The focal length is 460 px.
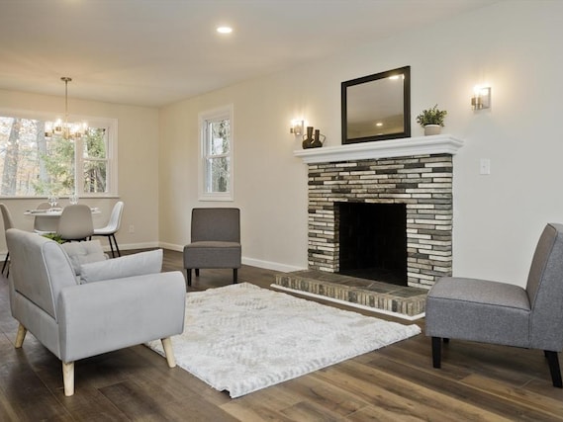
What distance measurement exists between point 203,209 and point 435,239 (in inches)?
109

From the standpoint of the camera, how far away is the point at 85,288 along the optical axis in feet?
7.42

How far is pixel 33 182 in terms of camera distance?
23.2 ft

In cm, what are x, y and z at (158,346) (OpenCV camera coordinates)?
(-79, 87, 293)

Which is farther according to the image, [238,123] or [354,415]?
[238,123]

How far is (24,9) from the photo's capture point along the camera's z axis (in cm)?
381

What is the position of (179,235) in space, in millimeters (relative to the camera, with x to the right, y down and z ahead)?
(-1764, 427, 7881)

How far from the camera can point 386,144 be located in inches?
172

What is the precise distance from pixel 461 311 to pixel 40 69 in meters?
5.59

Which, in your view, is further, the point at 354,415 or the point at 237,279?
the point at 237,279

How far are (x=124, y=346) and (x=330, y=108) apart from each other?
3.68 meters

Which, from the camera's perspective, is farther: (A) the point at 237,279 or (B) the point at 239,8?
(A) the point at 237,279

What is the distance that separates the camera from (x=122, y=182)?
26.1ft

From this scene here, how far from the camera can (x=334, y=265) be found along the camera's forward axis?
506 centimetres

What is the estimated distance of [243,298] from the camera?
13.9 ft

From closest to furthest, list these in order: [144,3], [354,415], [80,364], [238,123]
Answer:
[354,415] → [80,364] → [144,3] → [238,123]

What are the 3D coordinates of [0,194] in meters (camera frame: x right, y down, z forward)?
(-4.17, -0.25, 6.73)

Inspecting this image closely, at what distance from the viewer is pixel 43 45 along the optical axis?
4.77m

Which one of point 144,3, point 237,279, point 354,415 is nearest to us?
point 354,415

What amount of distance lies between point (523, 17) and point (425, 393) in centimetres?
305

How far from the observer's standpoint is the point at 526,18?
11.9 ft

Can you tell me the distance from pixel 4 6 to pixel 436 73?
3786 millimetres

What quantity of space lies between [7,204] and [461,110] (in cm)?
636
